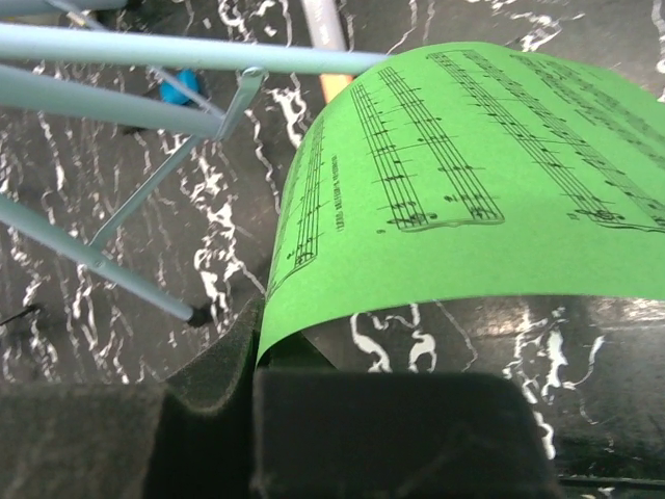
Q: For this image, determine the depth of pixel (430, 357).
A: 349 mm
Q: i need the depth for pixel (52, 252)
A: 529 mm
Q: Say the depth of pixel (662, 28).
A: 272 mm
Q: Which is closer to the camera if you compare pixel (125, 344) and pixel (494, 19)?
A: pixel (494, 19)
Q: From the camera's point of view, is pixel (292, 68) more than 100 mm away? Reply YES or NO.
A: YES
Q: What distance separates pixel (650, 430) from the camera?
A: 297 mm
